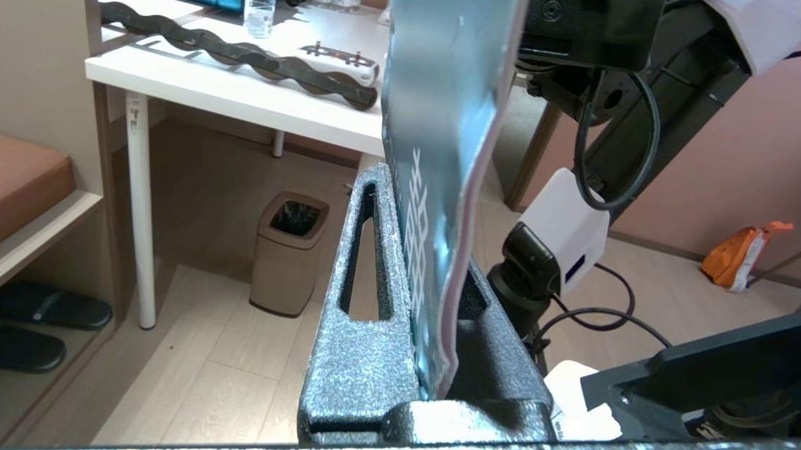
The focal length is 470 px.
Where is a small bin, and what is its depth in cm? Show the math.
Location: (291, 222)
Opposite edges: (276, 311), (297, 193)
Size in pixels = √((297 − 276)² + (311 − 193)²) = 120 px
Physical size ≈ 34.6 cm
Depth = focal length × physical size ÷ size in pixels = 470 × 34.6 ÷ 120 = 135.5 cm
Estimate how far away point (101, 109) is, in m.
0.876
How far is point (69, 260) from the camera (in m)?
1.083
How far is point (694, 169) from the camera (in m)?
1.930
